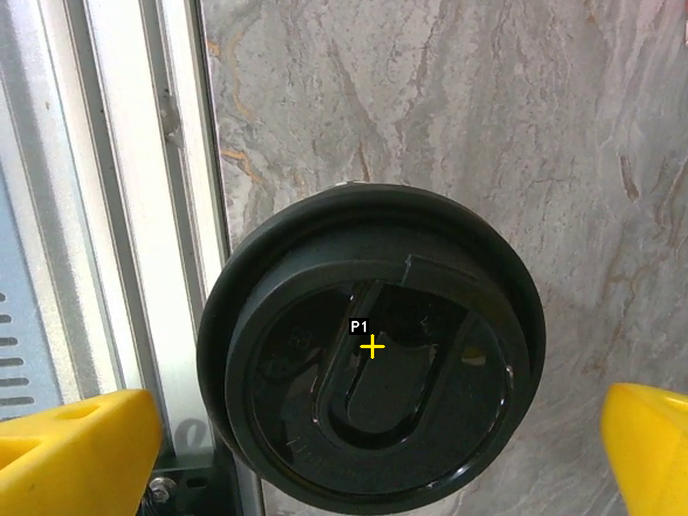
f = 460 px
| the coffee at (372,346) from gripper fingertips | 0.5in |
